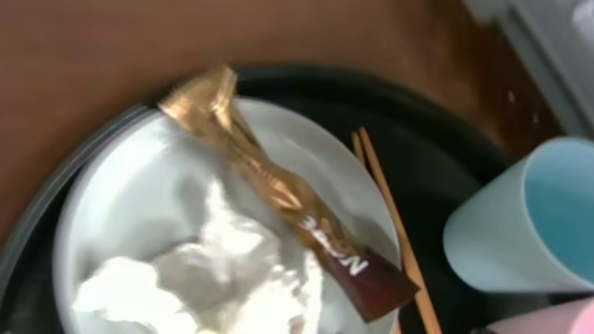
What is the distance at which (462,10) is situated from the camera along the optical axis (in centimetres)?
40.5

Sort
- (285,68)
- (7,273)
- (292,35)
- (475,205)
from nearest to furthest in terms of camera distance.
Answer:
(7,273)
(475,205)
(285,68)
(292,35)

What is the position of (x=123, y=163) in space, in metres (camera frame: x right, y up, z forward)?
(-0.099, 0.002, 0.248)

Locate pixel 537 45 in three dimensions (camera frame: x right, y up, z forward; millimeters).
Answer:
(183, 92, 372)

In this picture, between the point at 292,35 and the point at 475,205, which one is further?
the point at 292,35

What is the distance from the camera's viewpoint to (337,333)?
0.862ft

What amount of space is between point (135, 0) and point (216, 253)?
193 millimetres

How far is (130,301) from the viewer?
230 mm

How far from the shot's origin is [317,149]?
0.959ft

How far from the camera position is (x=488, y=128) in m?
0.361

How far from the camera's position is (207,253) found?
10.15 inches

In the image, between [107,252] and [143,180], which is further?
[143,180]

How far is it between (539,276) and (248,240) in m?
0.154

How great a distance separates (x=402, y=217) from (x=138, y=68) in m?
0.203

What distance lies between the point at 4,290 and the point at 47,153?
0.088 metres

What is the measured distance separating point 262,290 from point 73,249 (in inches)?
4.22

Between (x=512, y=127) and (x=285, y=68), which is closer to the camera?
(x=285, y=68)

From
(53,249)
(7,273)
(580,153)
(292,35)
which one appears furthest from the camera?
(292,35)

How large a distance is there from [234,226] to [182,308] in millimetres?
57

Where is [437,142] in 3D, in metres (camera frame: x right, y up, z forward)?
(0.098, 0.017, 0.334)

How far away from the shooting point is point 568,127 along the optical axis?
0.371m

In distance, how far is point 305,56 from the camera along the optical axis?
0.341 meters

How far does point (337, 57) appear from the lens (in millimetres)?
349
